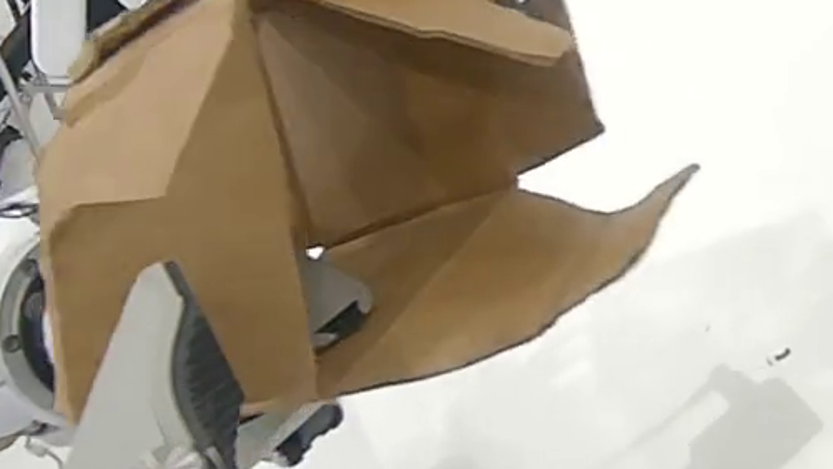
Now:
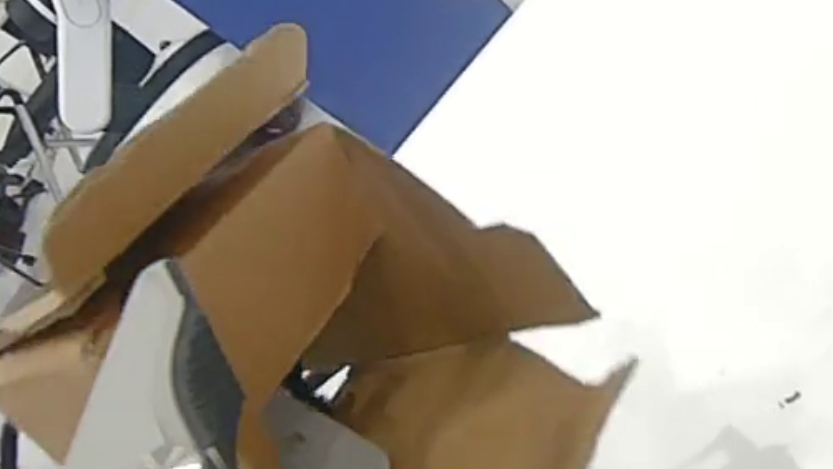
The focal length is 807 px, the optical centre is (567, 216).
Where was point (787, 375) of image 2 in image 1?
[782, 324]
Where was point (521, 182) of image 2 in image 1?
hidden
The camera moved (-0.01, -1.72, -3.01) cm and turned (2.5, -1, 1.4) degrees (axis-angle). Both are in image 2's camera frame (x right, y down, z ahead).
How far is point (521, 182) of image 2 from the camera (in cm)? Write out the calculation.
Match in image 1: hidden, so can't triangulate
Depth ≈ 60.8 cm
